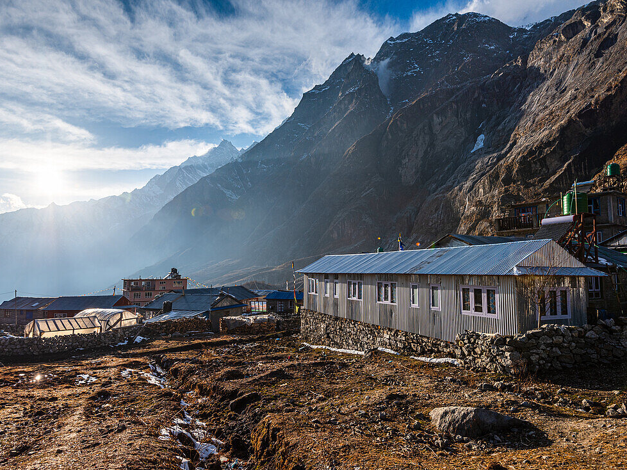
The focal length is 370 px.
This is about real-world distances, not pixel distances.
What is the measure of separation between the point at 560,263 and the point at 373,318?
1239 centimetres

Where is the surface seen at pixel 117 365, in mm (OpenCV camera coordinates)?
(-13084, 8766, 24825)

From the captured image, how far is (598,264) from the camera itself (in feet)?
68.4

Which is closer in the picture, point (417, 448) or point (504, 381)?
point (417, 448)

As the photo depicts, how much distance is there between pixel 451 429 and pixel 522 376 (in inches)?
277

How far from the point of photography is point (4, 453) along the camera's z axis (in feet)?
35.6

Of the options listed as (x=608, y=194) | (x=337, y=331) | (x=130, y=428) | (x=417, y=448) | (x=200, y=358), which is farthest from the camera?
(x=608, y=194)

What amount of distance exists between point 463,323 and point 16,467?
1856cm

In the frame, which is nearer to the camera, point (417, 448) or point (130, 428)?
point (417, 448)

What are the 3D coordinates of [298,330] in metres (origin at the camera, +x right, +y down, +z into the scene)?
(-1.77, 10.94, 42.70)

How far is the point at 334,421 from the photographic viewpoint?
12568mm

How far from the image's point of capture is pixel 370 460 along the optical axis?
9681mm

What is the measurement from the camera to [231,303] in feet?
182

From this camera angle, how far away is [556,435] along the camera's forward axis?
10.3 meters

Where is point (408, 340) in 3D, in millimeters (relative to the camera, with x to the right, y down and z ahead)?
(5915, 6555, 23145)

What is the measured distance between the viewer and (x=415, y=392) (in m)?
15.1

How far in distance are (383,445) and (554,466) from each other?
13.4 feet

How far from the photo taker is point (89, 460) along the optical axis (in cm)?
1013

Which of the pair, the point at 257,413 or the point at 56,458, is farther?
the point at 257,413

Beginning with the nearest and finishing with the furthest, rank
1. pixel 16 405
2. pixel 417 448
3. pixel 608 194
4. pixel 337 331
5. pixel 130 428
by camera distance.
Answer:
pixel 417 448 < pixel 130 428 < pixel 16 405 < pixel 337 331 < pixel 608 194

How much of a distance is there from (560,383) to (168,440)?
49.7 ft

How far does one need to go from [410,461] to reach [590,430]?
527 centimetres

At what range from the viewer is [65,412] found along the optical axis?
14887 mm
